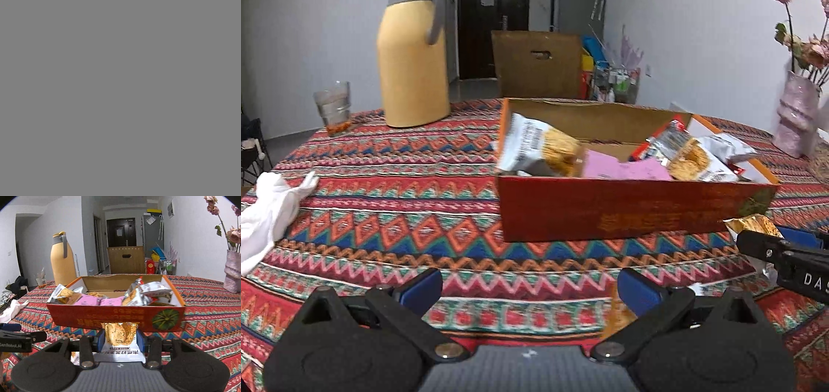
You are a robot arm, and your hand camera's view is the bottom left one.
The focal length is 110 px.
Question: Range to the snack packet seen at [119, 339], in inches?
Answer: 4.9 in

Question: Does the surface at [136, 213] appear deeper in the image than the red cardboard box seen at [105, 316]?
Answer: yes

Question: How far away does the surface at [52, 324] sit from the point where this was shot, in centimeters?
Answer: 27.3 cm

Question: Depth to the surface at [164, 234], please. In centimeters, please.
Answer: 224.4 cm

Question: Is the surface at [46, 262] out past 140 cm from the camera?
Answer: yes

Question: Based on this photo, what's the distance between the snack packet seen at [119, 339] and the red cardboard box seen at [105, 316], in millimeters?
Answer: 106 mm

